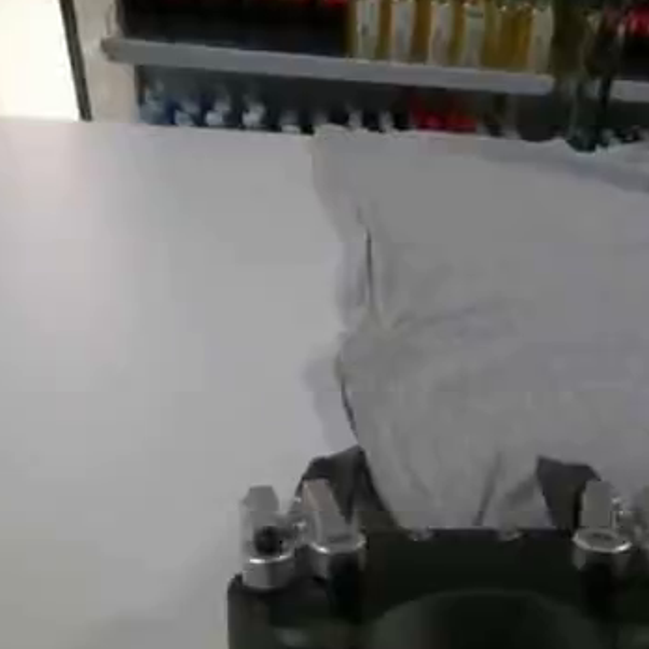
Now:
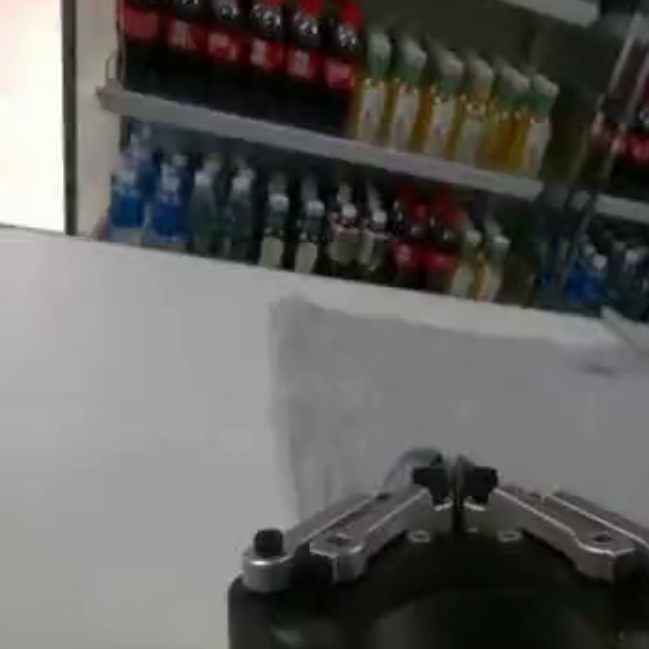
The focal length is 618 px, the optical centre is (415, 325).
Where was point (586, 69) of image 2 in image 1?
out of view
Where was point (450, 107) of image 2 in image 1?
[448, 8]
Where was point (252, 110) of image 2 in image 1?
[250, 40]
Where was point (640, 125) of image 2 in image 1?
out of view
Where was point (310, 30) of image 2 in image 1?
out of view
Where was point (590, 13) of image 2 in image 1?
out of view
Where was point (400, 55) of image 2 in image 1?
out of view
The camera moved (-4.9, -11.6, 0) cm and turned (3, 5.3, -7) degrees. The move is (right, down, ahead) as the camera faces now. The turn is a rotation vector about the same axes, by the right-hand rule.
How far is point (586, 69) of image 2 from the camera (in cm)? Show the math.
Match in image 1: out of view, so can't triangulate
Estimated depth ≈ 126.2 cm
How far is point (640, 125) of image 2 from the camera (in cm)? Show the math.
Match in image 1: out of view, so can't triangulate
Estimated depth ≈ 135.6 cm
